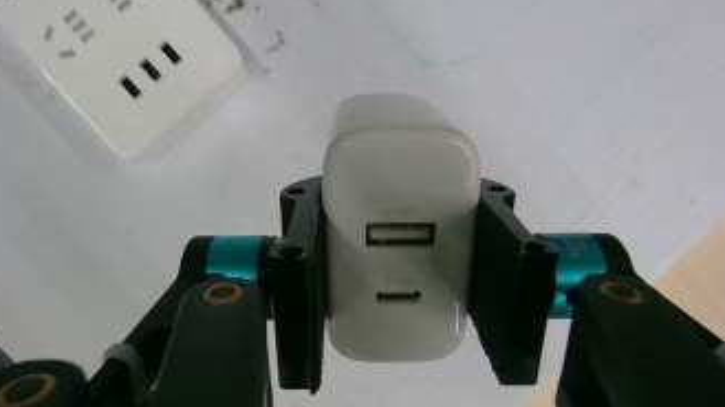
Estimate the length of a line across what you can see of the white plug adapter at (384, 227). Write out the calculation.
Actual size ~ 3.1 cm
Endpoints: (327, 227), (472, 227)
Apparent size = 472 - 327 = 145 px
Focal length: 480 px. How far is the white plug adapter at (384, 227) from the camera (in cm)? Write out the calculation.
Distance from the camera = focal length * actual size / apparent size = 480 * 3.1 / 145 = 10.3 cm
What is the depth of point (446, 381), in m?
0.30
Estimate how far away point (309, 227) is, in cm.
9.2
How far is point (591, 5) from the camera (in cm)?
30.8
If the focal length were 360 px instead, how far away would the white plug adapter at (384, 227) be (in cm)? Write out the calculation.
Distance from the camera = focal length * actual size / apparent size = 360 * 3.1 / 145 = 7.7 cm
